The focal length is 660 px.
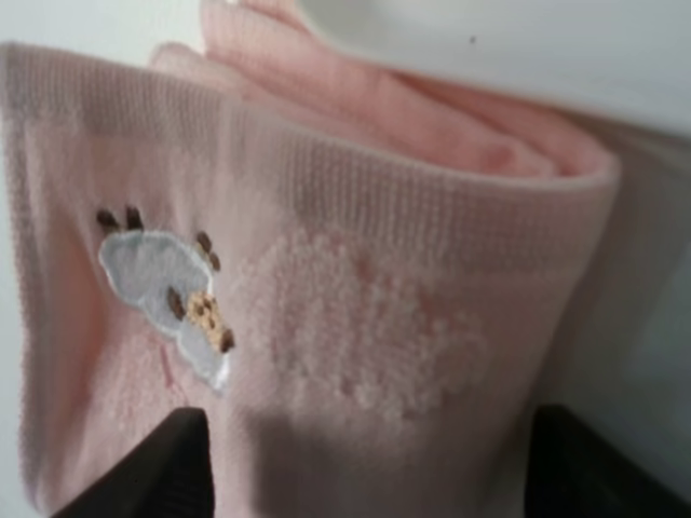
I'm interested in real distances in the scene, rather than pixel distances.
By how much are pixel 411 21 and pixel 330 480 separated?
0.285 feet

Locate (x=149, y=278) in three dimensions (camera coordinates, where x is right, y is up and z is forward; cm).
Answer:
(-4.1, -0.4, 13.7)

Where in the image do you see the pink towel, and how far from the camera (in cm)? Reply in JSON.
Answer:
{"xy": [356, 313], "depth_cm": 10.2}

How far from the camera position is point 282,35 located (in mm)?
146

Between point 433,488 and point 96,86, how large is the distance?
94 millimetres

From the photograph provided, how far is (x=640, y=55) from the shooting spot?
0.322 feet

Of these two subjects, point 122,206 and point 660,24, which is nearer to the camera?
point 660,24

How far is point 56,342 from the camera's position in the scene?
0.153 meters

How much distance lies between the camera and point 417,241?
0.094m

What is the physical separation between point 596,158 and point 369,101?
48mm

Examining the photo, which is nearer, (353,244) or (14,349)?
(353,244)

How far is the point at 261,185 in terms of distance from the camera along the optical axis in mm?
106

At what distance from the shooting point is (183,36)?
0.173 metres

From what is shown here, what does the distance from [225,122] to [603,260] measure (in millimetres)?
65

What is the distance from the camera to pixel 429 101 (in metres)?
0.124

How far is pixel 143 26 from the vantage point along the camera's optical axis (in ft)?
0.608

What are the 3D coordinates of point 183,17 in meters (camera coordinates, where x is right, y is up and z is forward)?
(-0.043, 0.063, 0.171)

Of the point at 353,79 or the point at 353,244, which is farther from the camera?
the point at 353,79
